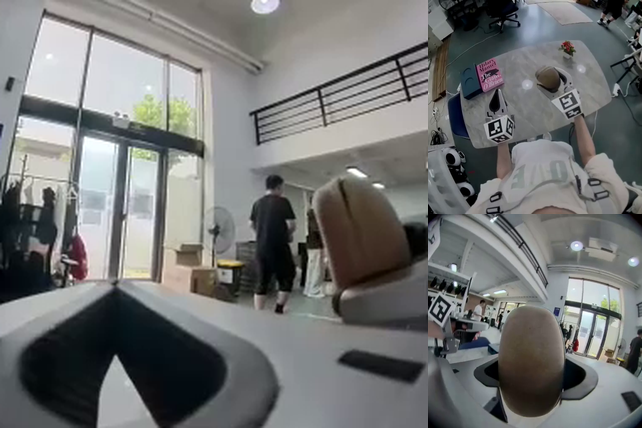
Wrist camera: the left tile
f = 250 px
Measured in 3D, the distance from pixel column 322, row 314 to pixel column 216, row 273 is 1.55 metres.
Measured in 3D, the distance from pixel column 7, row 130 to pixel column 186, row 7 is 4.27 metres.
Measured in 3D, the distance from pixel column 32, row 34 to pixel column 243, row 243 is 4.80 metres.
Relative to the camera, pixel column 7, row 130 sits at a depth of 2.20 metres.
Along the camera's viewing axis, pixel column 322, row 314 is 3.49 metres out.
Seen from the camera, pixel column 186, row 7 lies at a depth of 4.13 metres.
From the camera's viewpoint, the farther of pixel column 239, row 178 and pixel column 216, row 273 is pixel column 239, row 178.
